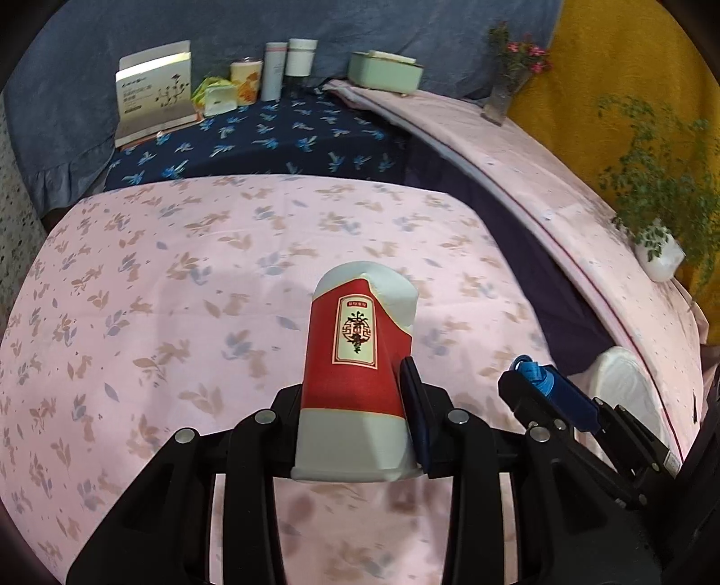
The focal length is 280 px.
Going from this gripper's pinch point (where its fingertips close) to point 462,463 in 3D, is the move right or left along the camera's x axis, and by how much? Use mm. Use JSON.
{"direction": "right", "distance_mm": 26}

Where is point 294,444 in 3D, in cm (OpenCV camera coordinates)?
(-1.9, 4.4, 7.0)

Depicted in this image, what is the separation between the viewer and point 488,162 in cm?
42.5

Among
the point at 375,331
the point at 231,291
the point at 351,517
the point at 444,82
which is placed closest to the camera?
the point at 375,331

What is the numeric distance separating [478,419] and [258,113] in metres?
0.737

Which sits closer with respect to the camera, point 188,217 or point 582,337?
point 188,217

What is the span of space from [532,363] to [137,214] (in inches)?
16.22

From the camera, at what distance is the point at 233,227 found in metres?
0.258

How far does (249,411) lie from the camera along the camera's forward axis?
0.539 ft

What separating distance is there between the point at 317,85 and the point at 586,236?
84.1 centimetres

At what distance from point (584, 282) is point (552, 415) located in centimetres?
34.7

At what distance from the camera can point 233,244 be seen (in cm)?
24.6

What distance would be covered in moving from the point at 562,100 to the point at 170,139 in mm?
1222

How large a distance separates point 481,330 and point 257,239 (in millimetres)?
235

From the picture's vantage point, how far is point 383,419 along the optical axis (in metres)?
0.072

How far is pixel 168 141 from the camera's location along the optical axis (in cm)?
41.0

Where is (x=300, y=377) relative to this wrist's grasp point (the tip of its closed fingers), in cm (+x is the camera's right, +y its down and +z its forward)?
(-4.3, 2.6, 5.8)

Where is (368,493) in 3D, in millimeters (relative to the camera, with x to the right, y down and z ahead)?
(5, 132, 146)

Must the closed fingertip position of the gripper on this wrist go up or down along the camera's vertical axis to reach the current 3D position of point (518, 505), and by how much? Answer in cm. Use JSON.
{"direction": "down", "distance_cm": 2.7}

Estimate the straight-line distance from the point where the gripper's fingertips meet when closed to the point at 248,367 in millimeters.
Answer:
98

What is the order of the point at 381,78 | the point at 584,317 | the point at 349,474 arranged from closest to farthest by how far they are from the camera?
the point at 349,474 < the point at 584,317 < the point at 381,78

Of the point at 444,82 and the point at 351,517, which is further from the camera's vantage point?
the point at 444,82

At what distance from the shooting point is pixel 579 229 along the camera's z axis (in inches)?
15.68

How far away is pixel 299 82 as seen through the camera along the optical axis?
0.655 metres

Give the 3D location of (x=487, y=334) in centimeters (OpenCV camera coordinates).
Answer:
(12.1, 4.0, 24.4)

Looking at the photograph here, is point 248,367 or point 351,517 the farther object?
point 248,367

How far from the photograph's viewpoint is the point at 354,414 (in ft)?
0.232
